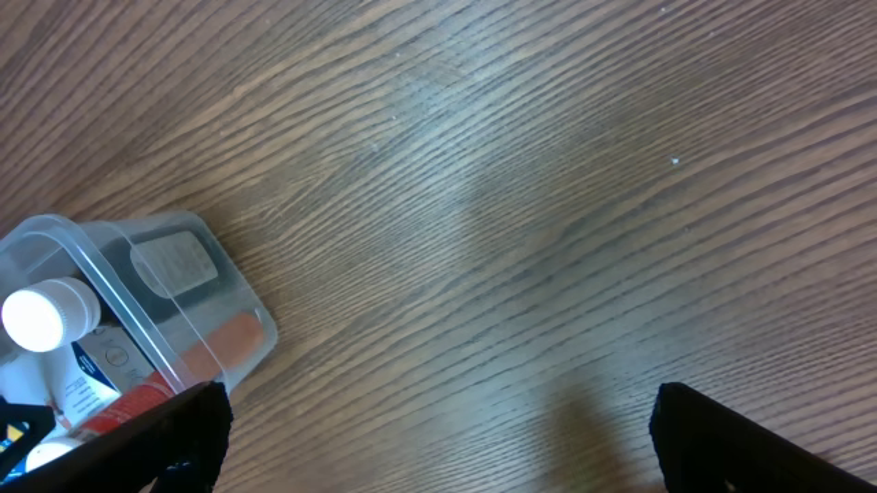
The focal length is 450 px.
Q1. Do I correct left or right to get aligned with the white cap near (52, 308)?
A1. From the hand's current position, the white cap near (52, 308) is to the left.

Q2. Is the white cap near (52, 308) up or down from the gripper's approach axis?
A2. In the gripper's own frame, the vertical direction toward the white cap near (52, 308) is down.

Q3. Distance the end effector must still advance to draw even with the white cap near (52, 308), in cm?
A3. The remaining forward travel before the fingers are even with the white cap near (52, 308) is 9 centimeters.

